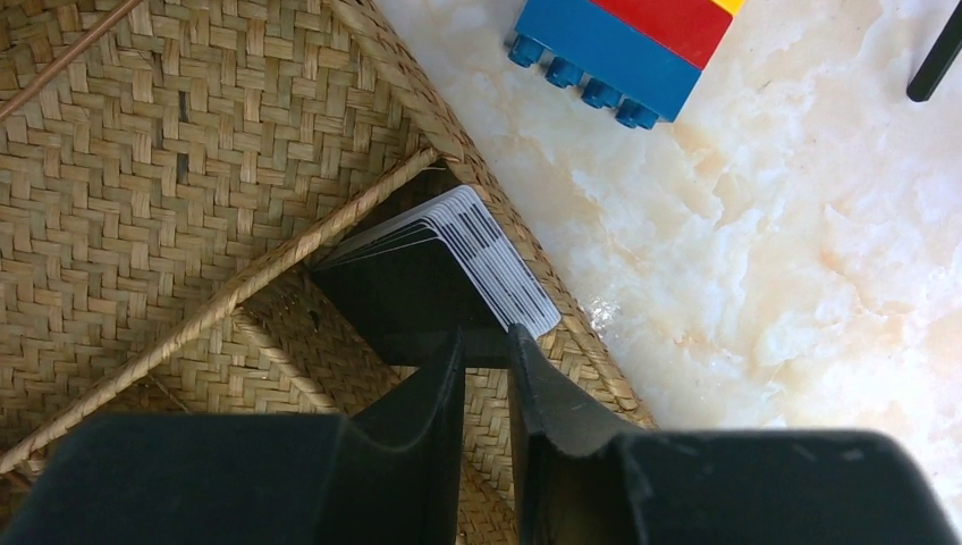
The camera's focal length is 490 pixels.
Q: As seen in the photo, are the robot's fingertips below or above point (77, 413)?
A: Above
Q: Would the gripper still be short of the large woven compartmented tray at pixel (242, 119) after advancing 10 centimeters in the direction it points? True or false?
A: False
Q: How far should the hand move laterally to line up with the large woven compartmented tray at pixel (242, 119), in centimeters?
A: Left by 9.4 centimeters
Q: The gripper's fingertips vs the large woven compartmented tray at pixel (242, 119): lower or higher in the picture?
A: Lower
